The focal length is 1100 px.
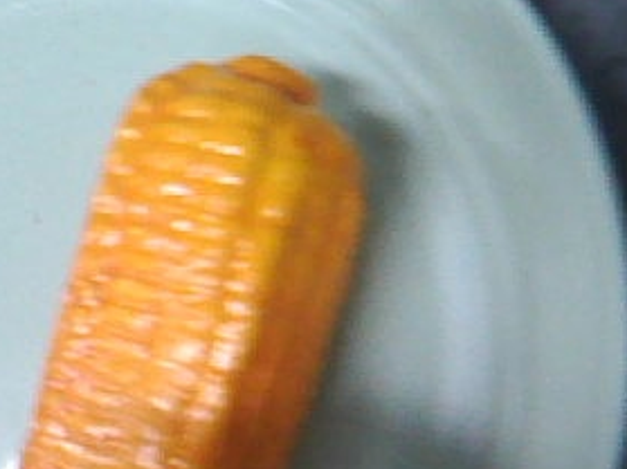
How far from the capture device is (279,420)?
0.172m

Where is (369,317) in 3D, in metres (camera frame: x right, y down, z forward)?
(0.010, 0.015, 0.199)

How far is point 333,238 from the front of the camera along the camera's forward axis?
0.566 ft

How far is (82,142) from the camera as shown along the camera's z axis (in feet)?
0.698

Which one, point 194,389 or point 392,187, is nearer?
point 194,389

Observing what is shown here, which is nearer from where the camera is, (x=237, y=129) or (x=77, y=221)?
(x=237, y=129)

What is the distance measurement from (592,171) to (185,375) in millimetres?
71

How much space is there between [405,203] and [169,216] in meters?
0.051

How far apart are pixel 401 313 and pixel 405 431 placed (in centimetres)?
2.1

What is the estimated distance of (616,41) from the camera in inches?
8.12

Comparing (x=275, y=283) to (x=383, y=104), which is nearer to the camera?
(x=275, y=283)

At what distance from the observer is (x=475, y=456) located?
0.186 meters

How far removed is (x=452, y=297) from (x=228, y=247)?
49 millimetres

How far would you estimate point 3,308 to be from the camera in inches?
8.29

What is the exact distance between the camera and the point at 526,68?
183 mm

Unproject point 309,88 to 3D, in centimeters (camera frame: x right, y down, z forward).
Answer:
(-0.1, -2.4, 18.6)

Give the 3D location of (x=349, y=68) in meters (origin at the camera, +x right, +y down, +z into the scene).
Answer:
(0.007, -0.030, 0.205)

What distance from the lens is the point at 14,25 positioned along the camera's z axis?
0.220 metres

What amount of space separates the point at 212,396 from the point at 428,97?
0.070m

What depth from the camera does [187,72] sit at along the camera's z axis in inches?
6.88

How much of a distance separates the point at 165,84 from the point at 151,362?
1.71 inches
